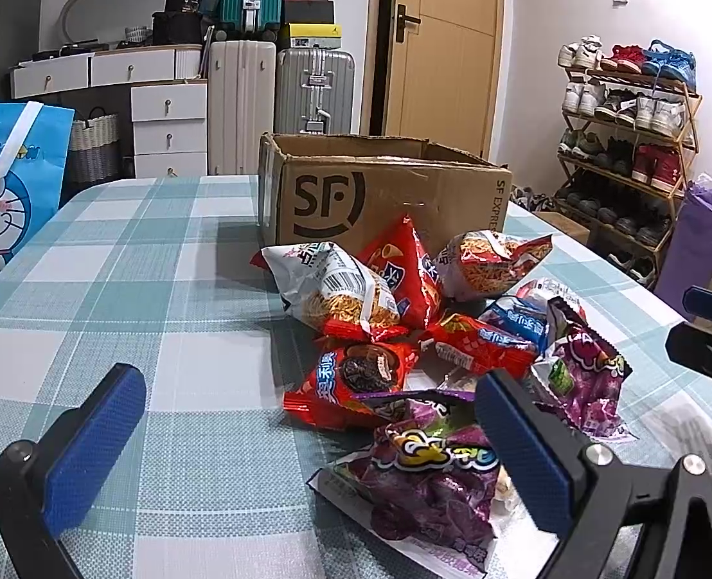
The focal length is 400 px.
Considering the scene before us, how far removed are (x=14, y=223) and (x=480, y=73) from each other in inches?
109.76

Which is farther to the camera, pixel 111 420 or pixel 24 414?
pixel 24 414

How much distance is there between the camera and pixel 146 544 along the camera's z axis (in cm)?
12.8

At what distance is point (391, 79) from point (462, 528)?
7.773 feet

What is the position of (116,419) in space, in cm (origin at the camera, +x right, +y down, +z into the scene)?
(-5.9, 3.4, 8.2)

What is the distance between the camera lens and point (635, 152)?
52.42 inches

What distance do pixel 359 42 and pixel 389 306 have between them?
2370 millimetres

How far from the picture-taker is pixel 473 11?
210.0cm

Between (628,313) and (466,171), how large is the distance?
24.6cm

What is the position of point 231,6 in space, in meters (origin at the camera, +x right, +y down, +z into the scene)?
(-0.541, -1.290, 1.407)

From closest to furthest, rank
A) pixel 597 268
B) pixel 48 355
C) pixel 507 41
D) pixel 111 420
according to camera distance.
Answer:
pixel 111 420
pixel 48 355
pixel 597 268
pixel 507 41

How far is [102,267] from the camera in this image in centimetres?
32.1

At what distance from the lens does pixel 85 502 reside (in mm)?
61

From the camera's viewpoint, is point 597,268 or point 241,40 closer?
point 597,268

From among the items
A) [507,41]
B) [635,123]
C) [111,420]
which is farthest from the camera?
[507,41]

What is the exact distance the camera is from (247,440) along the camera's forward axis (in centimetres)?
19.4

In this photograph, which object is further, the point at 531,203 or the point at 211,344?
the point at 531,203

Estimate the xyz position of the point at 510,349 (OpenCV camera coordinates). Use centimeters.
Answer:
(9.2, 3.7, 22.2)

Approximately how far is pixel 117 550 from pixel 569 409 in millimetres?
244

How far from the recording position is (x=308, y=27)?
162.7cm

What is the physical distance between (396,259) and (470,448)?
0.17 meters

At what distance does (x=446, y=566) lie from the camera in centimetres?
13.5

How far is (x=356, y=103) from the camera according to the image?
2270 mm
